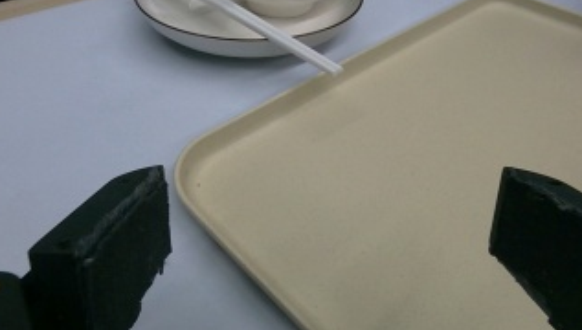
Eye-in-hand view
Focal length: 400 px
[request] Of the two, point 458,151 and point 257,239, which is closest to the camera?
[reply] Point 257,239.
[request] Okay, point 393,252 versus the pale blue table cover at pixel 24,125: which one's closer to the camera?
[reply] Point 393,252.
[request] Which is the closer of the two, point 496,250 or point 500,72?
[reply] Point 496,250.
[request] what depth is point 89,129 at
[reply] 243 mm.
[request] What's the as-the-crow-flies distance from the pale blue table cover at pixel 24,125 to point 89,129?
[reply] 40 mm.
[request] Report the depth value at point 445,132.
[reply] 246 mm.
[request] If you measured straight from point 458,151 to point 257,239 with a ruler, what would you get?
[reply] 132 mm.
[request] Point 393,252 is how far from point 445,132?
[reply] 99 mm.
